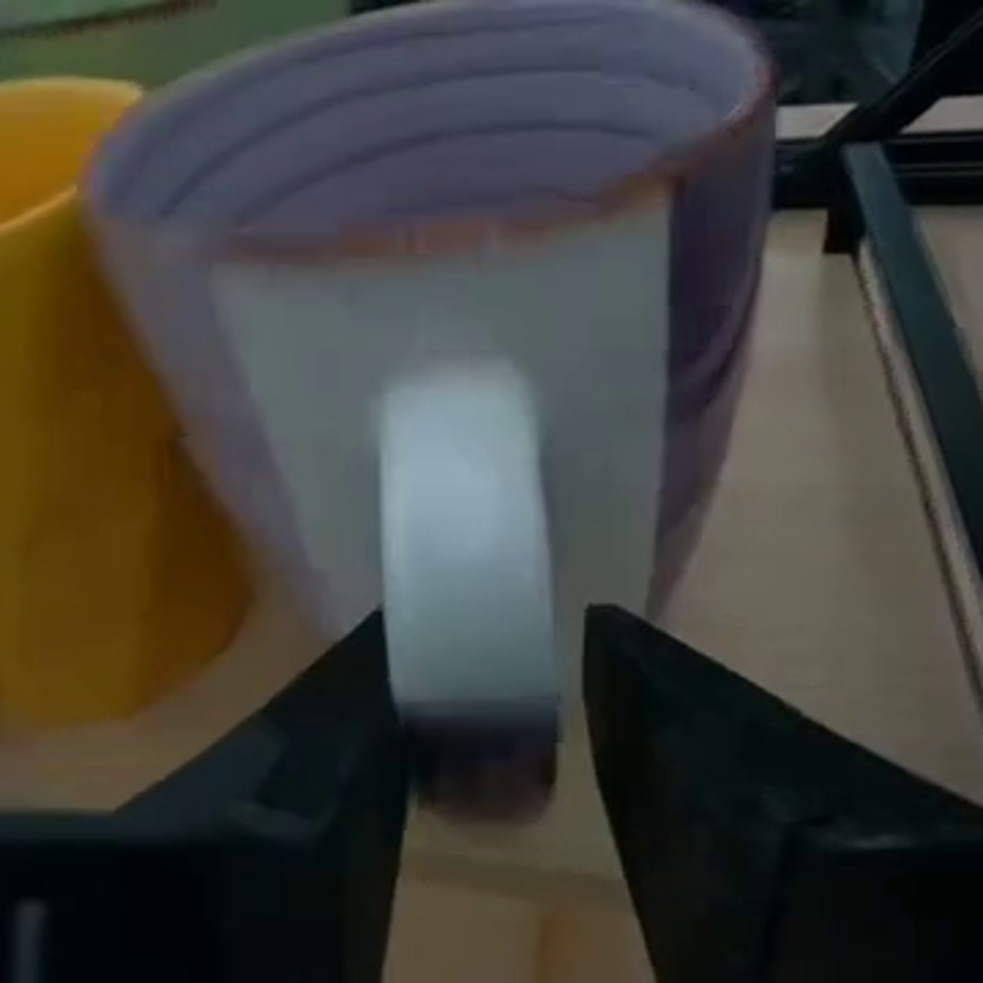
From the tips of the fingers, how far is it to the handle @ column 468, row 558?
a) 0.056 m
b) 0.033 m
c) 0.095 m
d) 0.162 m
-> b
